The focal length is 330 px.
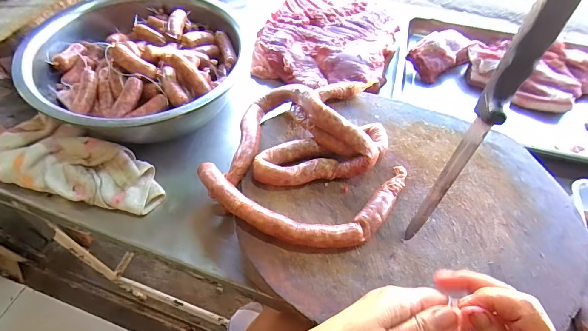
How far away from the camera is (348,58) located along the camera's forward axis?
0.701m

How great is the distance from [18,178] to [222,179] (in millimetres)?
338

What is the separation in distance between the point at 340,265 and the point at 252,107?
0.922ft

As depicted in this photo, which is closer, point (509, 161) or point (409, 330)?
point (409, 330)

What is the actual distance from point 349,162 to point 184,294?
3.023ft

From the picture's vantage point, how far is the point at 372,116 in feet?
1.758

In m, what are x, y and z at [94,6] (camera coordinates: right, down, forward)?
(-0.373, -0.298, 0.611)

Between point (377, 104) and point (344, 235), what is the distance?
265mm

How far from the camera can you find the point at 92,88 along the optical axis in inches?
20.99

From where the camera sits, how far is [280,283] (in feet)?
1.200

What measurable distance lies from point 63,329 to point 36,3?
916mm

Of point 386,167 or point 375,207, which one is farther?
point 386,167

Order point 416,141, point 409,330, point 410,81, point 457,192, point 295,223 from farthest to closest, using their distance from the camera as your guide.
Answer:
point 410,81
point 416,141
point 457,192
point 295,223
point 409,330

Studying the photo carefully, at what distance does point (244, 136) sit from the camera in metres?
0.469

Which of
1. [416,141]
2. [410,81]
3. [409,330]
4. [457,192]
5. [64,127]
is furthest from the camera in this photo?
[410,81]

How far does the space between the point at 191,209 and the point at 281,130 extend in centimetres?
19.7

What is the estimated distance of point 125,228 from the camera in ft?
1.636

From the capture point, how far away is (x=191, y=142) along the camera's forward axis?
0.606 metres

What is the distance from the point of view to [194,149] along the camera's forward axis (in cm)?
60.6

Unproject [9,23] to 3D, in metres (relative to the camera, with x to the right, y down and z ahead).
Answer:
(-0.479, -0.240, 0.550)

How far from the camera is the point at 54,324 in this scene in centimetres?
99.6

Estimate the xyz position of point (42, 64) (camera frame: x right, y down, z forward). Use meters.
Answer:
(-0.440, -0.176, 0.572)

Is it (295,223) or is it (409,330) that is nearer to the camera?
(409,330)
